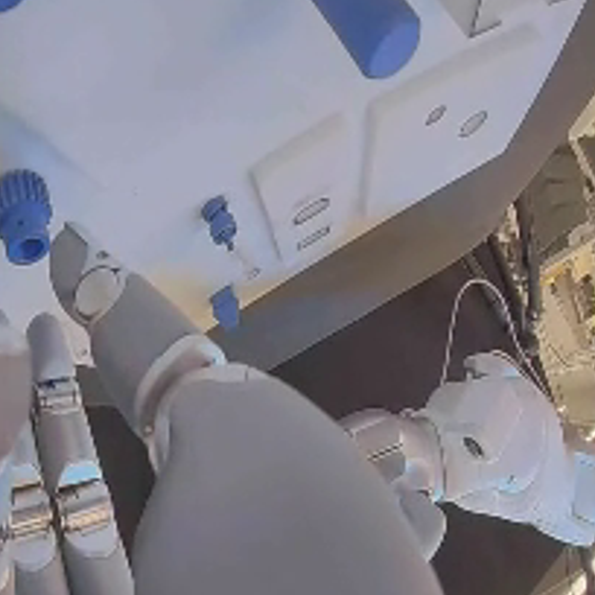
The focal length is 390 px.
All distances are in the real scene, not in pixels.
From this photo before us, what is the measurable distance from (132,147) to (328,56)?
3.24 inches

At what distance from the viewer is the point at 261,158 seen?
18.7cm

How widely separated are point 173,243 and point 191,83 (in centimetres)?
10.0

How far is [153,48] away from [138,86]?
1.1cm

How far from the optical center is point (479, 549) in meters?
1.247

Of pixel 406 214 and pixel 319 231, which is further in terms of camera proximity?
pixel 406 214

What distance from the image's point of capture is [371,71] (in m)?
0.085

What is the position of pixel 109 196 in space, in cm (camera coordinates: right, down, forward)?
(-7.1, -3.5, 14.5)

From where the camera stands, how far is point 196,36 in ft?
0.328

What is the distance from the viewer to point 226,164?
0.175 metres

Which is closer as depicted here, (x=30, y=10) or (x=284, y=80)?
(x=30, y=10)

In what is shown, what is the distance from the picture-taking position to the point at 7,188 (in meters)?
0.101

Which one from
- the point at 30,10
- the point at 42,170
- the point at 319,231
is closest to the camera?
the point at 30,10

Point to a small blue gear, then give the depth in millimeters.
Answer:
(24, 208), 102 millimeters

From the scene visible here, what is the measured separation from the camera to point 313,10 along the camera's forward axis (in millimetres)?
115

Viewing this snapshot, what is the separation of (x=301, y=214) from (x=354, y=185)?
0.040 m

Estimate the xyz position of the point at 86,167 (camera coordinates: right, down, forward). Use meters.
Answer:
(-0.062, -0.036, 0.110)

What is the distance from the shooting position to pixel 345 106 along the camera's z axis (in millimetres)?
188
